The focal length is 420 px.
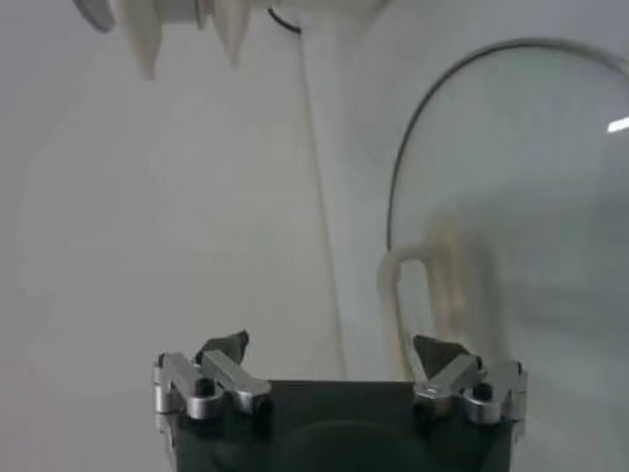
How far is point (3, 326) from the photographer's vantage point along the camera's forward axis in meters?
0.535

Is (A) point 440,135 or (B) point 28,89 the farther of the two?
(B) point 28,89

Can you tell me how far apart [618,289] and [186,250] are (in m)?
0.505

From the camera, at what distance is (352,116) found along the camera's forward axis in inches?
17.41

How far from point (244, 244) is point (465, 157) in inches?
15.24

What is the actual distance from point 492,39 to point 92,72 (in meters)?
0.520

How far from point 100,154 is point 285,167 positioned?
24.7cm

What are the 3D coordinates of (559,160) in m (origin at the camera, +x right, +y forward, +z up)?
(0.117, 0.200, 0.036)

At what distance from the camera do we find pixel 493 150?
0.242 m

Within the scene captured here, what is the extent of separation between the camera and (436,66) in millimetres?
283

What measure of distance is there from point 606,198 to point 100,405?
61.0 centimetres

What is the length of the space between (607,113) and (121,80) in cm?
56.7

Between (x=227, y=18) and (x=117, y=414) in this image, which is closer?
(x=227, y=18)

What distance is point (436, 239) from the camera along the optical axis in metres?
0.316

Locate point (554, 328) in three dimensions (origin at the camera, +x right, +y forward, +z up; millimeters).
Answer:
(125, 218, -48)

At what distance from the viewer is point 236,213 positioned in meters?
0.594

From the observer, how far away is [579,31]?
7.17 inches

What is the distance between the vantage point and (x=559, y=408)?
0.728ft

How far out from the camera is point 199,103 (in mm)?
583

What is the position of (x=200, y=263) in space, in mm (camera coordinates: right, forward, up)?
(-158, 584, -38)

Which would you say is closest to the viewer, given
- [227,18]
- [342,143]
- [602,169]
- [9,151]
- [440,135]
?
[602,169]

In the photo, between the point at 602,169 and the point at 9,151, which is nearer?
the point at 602,169

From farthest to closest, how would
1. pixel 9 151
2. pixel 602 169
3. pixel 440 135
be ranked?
pixel 9 151 → pixel 440 135 → pixel 602 169
